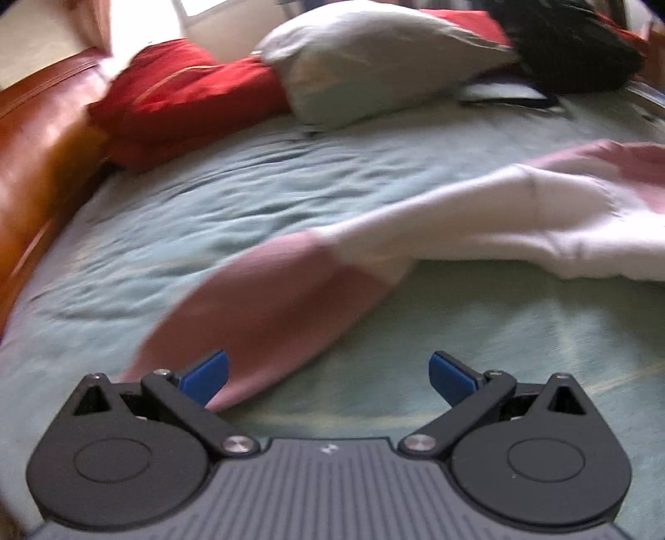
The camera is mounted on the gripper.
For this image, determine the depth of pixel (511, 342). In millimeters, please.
164 millimeters or so.

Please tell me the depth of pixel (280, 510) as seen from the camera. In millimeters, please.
39 millimeters or so.

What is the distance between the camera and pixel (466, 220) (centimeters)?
About 21 centimeters.

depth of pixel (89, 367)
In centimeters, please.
It's about 24 centimeters away.

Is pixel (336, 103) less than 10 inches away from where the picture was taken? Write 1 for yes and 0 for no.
0

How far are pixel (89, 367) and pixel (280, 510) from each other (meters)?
It's about 0.32 meters.

